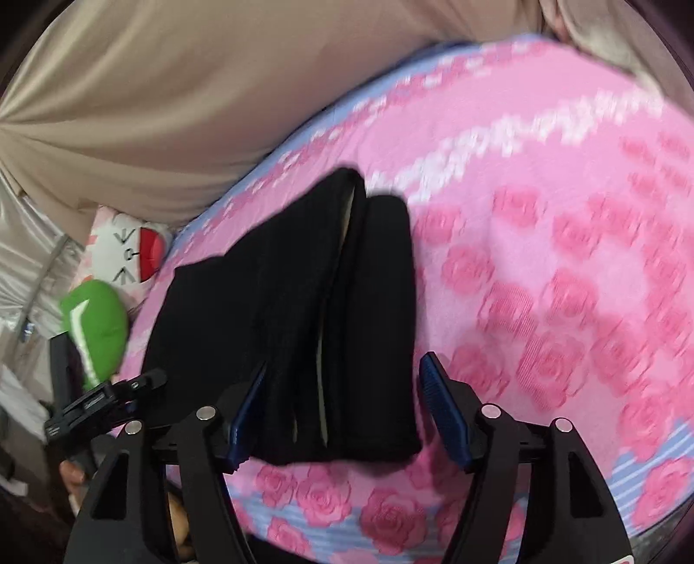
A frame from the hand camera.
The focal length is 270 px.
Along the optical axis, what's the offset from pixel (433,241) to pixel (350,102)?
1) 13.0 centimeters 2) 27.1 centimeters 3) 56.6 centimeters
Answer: 2
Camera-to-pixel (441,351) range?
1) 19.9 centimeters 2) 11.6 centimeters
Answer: 2
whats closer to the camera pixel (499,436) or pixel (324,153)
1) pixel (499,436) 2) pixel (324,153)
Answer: 1
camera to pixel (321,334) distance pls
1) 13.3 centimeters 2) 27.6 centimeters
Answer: 1
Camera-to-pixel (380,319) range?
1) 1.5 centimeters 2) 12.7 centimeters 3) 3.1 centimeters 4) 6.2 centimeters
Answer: 2
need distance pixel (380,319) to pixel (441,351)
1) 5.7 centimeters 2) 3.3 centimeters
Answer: 2
